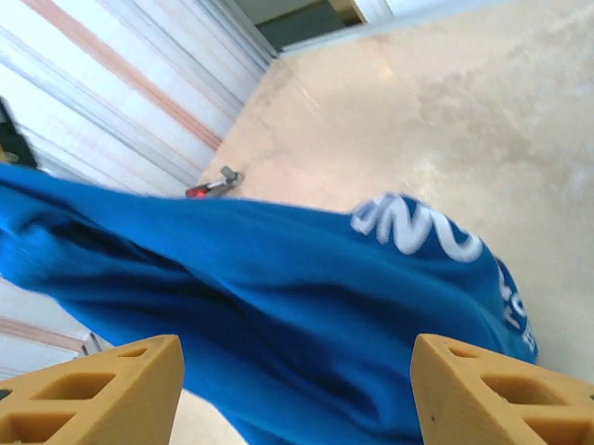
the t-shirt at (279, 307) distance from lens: 0.131 m
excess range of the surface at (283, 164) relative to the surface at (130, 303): 0.473 m
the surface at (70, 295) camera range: 0.121 m
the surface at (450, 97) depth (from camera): 0.440 m
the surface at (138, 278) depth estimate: 0.128 m
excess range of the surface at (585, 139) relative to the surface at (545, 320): 0.044 m
